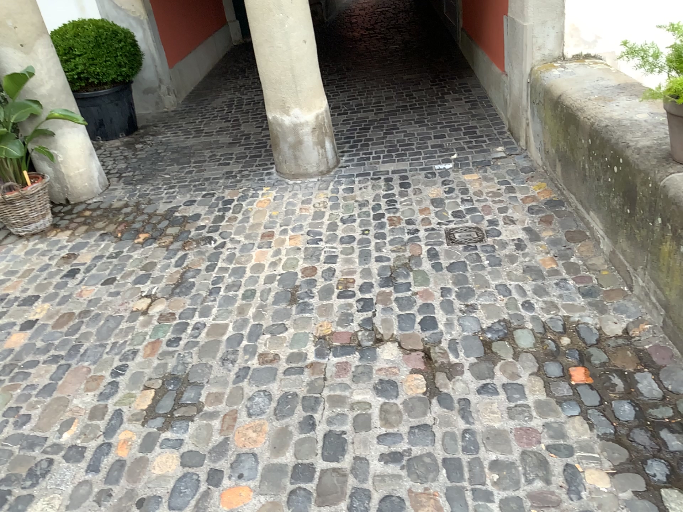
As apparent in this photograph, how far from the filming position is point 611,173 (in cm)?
244

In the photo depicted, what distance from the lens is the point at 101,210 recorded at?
389 centimetres

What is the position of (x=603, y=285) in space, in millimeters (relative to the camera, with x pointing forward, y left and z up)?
(2455, -1151, -125)

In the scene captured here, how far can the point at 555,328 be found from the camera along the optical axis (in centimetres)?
229

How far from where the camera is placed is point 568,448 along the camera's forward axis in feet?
5.88

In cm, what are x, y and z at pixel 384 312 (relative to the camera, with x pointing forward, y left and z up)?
(252, -22, -25)

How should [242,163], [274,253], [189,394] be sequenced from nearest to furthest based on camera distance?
[189,394], [274,253], [242,163]

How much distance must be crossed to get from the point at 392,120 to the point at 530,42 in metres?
1.36

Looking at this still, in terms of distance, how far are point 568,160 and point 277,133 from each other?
182 cm

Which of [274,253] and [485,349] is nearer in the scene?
[485,349]

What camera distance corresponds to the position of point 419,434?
1.91m

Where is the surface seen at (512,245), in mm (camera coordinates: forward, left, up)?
(2828, -877, 55)

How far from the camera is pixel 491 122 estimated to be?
4.24 metres

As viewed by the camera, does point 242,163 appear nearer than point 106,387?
No

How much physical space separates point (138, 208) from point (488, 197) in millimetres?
2281

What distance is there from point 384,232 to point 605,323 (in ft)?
4.07

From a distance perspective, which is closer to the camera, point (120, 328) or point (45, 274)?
point (120, 328)

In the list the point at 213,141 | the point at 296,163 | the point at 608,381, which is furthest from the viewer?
the point at 213,141

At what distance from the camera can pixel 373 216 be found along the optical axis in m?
3.28

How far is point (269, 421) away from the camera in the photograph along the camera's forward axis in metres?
2.05

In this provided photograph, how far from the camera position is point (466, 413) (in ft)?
6.43

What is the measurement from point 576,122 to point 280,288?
165cm

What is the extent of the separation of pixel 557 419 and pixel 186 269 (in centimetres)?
200
